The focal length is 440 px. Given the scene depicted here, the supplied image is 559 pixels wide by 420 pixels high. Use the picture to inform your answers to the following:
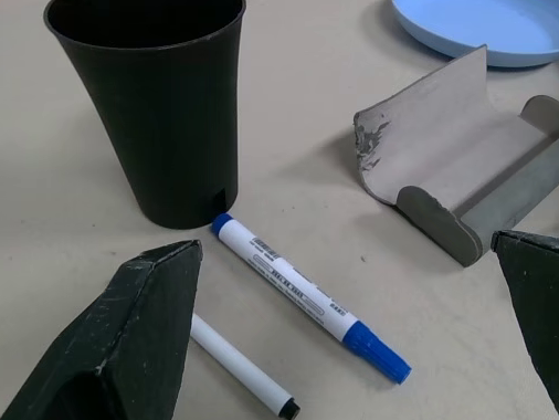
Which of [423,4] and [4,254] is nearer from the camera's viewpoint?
[4,254]

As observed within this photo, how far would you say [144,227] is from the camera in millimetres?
242

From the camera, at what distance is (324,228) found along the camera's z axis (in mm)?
244

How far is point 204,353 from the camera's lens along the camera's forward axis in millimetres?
195

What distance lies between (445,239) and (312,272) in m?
0.07

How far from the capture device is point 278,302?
0.701 feet

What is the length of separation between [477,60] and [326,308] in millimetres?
216

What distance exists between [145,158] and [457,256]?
16.6 centimetres

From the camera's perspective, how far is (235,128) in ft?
0.73

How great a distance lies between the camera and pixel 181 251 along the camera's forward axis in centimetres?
9.5

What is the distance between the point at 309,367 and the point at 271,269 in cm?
4.9

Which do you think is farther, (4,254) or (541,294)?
(4,254)

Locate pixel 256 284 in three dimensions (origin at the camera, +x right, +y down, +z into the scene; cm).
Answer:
(-1.1, 3.7, 22.1)

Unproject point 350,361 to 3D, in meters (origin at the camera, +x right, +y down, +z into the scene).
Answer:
(0.032, 0.068, 0.194)

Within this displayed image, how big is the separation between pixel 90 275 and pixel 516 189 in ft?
0.76

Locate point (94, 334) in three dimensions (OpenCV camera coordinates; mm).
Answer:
(-27, 18, 65)

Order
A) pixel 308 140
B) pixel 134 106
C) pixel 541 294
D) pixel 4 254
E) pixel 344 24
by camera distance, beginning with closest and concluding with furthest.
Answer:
pixel 541 294 → pixel 134 106 → pixel 4 254 → pixel 308 140 → pixel 344 24

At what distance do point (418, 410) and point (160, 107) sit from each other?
0.17 metres

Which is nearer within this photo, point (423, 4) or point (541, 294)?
point (541, 294)

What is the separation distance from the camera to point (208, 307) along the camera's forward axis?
0.690 ft

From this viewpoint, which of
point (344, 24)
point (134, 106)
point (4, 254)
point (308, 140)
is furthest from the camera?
point (344, 24)

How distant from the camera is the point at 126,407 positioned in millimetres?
65

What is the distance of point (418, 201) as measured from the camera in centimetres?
23.5
